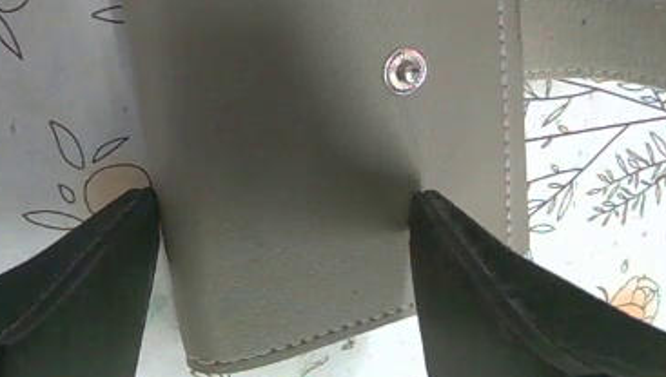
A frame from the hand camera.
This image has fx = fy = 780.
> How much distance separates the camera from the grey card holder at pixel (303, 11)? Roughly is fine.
5 inches.
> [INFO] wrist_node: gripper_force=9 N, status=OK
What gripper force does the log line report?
The log line reports a gripper force of 9 N.
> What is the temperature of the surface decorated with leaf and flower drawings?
Cannot be determined from the photo.
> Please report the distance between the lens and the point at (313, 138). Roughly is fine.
6 inches.
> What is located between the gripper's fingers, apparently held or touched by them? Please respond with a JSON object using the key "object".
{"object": "greyish-brown, wallet-like item with stitched edges"}
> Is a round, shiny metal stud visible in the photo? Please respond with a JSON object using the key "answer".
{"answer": "yes"}
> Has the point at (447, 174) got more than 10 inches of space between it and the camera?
No.
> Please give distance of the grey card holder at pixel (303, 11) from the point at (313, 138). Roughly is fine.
1 inch.
